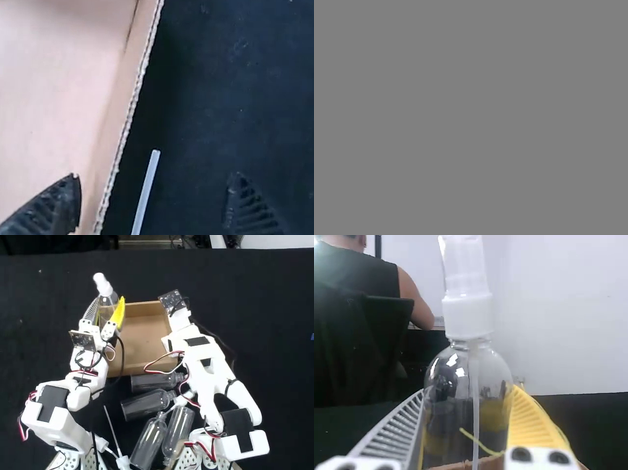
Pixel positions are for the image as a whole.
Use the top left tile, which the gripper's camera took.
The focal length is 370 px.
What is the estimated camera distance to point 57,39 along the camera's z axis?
15.9 cm

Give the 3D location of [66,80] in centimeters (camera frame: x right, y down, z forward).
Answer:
(-3.9, -1.6, 15.7)

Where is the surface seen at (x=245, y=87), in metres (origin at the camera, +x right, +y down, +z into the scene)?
(0.040, -0.013, 0.174)

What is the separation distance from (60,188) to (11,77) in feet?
0.208

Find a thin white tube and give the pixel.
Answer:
(136, 233)

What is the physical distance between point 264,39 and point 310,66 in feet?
0.082

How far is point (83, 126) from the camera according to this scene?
6.15 inches

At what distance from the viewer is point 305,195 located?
0.173 meters

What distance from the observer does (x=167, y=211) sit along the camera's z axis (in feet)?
0.525

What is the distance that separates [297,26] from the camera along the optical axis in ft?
0.597

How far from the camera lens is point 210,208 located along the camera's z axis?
16.4 centimetres

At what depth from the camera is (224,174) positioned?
16.7cm

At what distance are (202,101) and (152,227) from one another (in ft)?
0.198

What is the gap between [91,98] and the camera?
0.519 feet

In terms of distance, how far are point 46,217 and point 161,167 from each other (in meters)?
0.069
